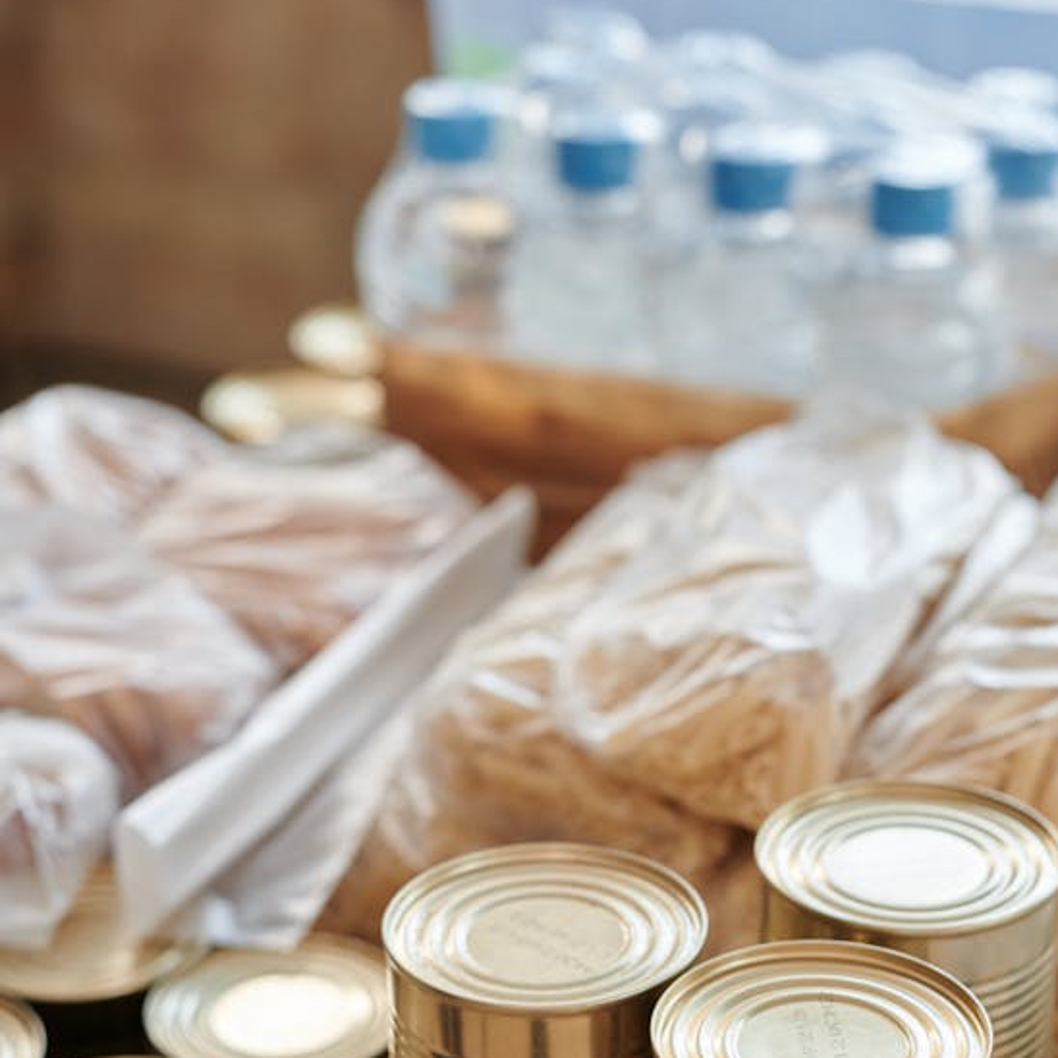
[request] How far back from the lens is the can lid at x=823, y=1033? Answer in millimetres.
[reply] 929
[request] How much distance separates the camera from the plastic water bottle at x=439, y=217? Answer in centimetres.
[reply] 132.9
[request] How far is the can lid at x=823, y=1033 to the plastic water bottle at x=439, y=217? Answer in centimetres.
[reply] 49.1
